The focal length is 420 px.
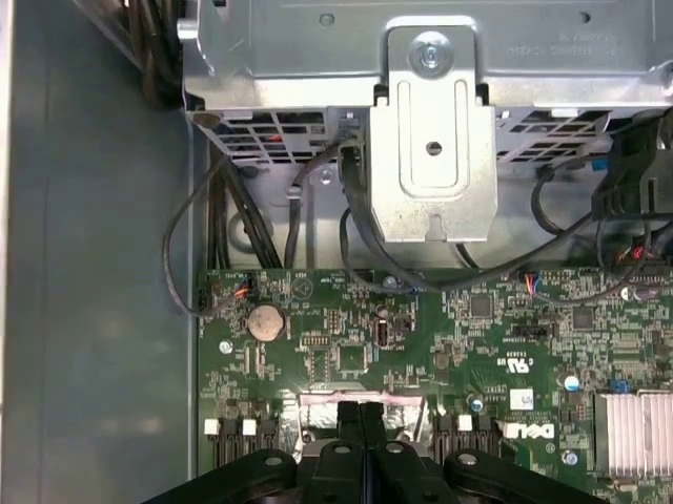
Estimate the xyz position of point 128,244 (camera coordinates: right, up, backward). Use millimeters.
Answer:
(-83, 5, -169)

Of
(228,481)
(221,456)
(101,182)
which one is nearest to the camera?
(228,481)

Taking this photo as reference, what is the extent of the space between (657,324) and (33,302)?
29.5cm

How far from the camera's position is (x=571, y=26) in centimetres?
16.0

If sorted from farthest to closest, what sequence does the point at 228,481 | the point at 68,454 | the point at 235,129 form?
the point at 235,129 > the point at 68,454 > the point at 228,481

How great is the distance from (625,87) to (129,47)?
195 millimetres

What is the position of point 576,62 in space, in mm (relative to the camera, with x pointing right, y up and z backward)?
(94, 76, -160)

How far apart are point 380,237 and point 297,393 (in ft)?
0.391

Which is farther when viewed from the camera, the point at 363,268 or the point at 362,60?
the point at 363,268

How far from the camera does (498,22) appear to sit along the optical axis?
16.1 centimetres

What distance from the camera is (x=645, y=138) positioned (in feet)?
0.565

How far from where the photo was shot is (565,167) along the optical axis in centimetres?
25.3

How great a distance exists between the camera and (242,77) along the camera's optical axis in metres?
0.163

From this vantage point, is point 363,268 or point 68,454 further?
point 363,268

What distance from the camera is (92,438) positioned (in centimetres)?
14.1

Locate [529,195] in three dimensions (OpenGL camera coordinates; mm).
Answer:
(119, 37, -254)

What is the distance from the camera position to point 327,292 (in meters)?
0.239

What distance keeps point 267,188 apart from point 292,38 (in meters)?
0.110

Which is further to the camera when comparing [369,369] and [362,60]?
[369,369]

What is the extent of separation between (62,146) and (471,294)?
0.204 meters

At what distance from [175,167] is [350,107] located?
103 mm

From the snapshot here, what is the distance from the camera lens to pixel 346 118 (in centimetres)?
17.2

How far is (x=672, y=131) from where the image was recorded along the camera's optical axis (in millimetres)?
164
